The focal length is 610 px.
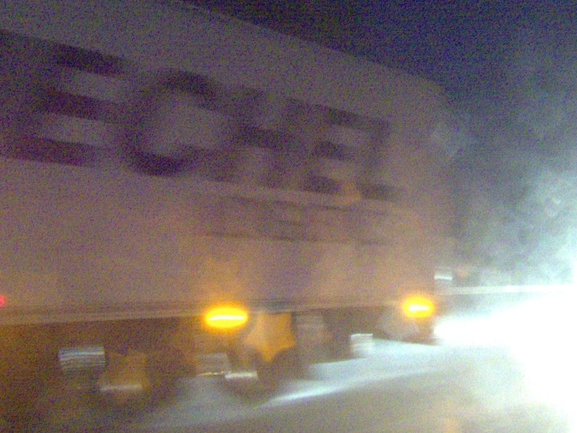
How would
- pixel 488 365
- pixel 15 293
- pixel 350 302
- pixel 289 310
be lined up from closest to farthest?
1. pixel 15 293
2. pixel 289 310
3. pixel 350 302
4. pixel 488 365

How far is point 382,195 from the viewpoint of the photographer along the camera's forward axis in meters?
7.74

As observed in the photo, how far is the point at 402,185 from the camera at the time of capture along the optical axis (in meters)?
7.96

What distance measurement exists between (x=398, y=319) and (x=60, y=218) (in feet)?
14.0

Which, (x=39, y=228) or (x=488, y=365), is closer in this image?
(x=39, y=228)

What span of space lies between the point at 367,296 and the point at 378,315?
1.02ft

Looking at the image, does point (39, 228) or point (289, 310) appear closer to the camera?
point (39, 228)

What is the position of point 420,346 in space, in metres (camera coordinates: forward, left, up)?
(7.70, -1.72, -1.61)

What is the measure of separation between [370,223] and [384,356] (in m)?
1.64

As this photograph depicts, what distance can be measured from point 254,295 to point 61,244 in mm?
1992

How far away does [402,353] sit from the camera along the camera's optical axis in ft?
24.9

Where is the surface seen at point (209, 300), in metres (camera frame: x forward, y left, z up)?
(6.17, 0.78, -0.82)

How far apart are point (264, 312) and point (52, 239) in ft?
7.51

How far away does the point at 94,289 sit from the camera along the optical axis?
549 centimetres

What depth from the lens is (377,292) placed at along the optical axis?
25.2 feet

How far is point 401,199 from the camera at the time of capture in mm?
7962

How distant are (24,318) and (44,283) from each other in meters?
0.32

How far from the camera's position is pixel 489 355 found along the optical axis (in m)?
10.1

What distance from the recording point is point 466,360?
8.40 meters

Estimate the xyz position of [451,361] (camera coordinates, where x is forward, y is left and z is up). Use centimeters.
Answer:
(867, -239, -204)

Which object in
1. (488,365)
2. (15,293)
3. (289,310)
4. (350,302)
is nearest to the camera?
(15,293)

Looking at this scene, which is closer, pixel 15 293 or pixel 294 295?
pixel 15 293

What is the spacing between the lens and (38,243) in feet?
17.5
